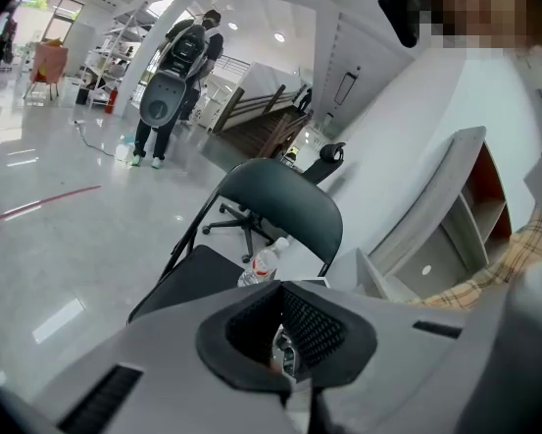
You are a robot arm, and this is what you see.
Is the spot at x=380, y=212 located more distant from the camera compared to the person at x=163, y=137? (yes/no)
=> no
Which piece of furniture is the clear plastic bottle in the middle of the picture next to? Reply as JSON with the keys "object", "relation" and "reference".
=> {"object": "clear plastic bottle", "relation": "next to", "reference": "black folding chair"}
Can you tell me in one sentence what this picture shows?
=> It is a tilted wide-angle view, over a grey gripper, of a bright white room with a shiny floor, chairs, shelves and people.
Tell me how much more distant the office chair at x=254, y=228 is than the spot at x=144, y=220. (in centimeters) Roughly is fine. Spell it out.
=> fifty-one centimetres
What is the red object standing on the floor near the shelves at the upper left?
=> A fire extinguisher
